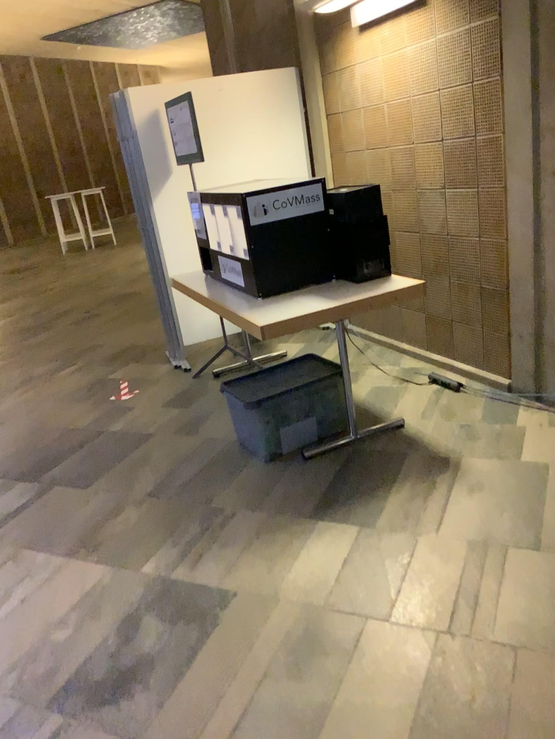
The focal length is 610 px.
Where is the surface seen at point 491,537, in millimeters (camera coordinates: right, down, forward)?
(768, 627, 2182)

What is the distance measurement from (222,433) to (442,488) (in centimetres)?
130

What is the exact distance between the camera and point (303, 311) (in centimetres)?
271

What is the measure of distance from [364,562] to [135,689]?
2.80ft

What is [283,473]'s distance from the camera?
286cm

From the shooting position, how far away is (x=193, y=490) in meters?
2.82

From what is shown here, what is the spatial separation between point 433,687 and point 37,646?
128cm

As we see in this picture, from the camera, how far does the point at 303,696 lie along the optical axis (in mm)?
1688

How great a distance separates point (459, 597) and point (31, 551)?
1.73m

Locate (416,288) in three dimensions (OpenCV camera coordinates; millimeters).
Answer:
(668, -347, 2916)

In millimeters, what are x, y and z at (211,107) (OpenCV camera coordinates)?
(-457, -1787, 4289)

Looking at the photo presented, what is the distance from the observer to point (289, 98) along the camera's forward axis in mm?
4473

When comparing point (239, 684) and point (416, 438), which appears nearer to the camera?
point (239, 684)

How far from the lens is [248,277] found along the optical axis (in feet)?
10.0

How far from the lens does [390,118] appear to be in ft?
11.8

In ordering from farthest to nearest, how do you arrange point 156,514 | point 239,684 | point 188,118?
point 188,118 → point 156,514 → point 239,684

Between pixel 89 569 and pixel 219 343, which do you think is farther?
pixel 219 343

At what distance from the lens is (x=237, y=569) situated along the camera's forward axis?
226cm

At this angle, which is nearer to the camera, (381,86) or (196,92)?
(381,86)

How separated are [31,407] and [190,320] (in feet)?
4.23

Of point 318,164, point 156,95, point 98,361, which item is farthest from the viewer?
point 98,361

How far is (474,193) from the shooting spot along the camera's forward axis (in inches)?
124

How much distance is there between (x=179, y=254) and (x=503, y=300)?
218 cm
